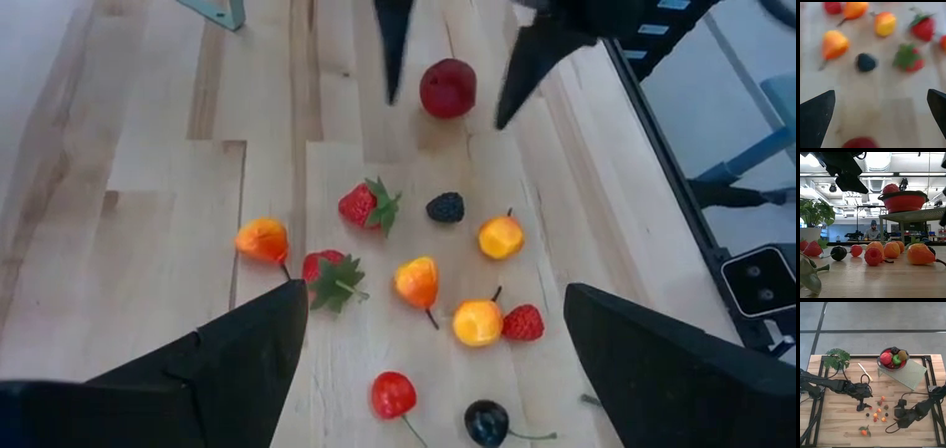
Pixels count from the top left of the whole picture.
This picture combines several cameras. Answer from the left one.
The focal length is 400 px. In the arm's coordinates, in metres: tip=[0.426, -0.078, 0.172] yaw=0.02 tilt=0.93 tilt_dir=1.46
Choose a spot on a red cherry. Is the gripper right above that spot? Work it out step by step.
Red cherry: pixel (392, 394)
Going straight down, the gripper lands at: (376, 393)
Error right in the picture ~ 0.008 m
Error up in the picture ~ -0.001 m
Picture right, in the arm's axes = (cos(yaw), sin(yaw)) = (cos(0.02), sin(0.02)) = (1.000, 0.020)
Picture up, in the arm's axes = (-sin(yaw), cos(yaw)) = (-0.020, 1.000)
Move = error right * picture right + error up * picture up = 0.008 * (1.000, 0.020) + (-0.001) * (-0.020, 1.000) = (0.008, -0.001) m
Goal = tip + move = (0.426, -0.078) + (0.008, -0.001) = (0.434, -0.079) m
Distance to move = sqrt(0.008**2 + (-0.001)**2) = 0.008 m
Lined up (within 0.02 m)? 0.008 < 0.02, so yes
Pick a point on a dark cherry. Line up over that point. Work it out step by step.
Dark cherry: pixel (484, 421)
Going straight down, the gripper lands at: (376, 393)
Error right in the picture ~ 0.061 m
Error up in the picture ~ -0.013 m
Picture right, in the arm's axes = (cos(yaw), sin(yaw)) = (cos(0.02), sin(0.02)) = (1.000, 0.020)
Picture up, in the arm's axes = (-sin(yaw), cos(yaw)) = (-0.020, 1.000)
Move = error right * picture right + error up * picture up = 0.061 * (1.000, 0.020) + (-0.013) * (-0.020, 1.000) = (0.061, -0.012) m
Goal = tip + move = (0.426, -0.078) + (0.061, -0.012) = (0.487, -0.090) m
Distance to move = sqrt(0.061**2 + (-0.012)**2) = 0.062 m
Already lined up (within 0.02 m)? 0.062 >= 0.02, so no
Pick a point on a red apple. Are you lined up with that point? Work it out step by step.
Red apple: pixel (446, 86)
Going straight down, the gripper lands at: (376, 393)
Error right in the picture ~ 0.041 m
Error up in the picture ~ 0.217 m
Picture right, in the arm's axes = (cos(yaw), sin(yaw)) = (cos(0.02), sin(0.02)) = (1.000, 0.020)
Picture up, in the arm's axes = (-sin(yaw), cos(yaw)) = (-0.020, 1.000)
Move = error right * picture right + error up * picture up = 0.041 * (1.000, 0.020) + 0.217 * (-0.020, 1.000) = (0.037, 0.218) m
Goal = tip + move = (0.426, -0.078) + (0.037, 0.218) = (0.463, 0.140) m
Distance to move = sqrt(0.037**2 + 0.218**2) = 0.221 m
Lined up (within 0.02 m)? 0.221 >= 0.02, so no
